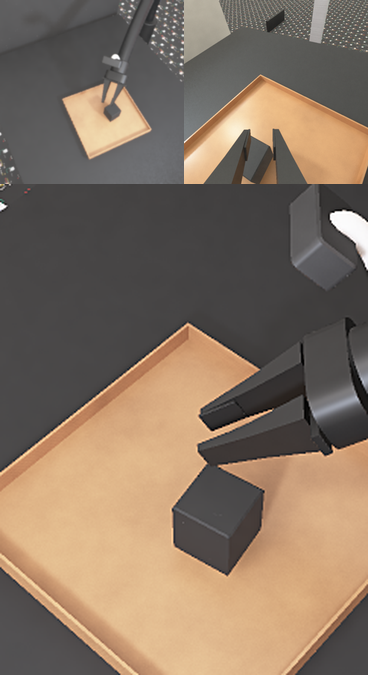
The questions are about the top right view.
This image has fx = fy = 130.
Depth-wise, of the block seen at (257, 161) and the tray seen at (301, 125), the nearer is the block.
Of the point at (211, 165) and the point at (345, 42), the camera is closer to the point at (211, 165).
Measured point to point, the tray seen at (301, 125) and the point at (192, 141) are 0.206 m apart.
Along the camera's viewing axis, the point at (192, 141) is 0.233 m out.
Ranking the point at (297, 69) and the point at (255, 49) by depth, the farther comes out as the point at (255, 49).
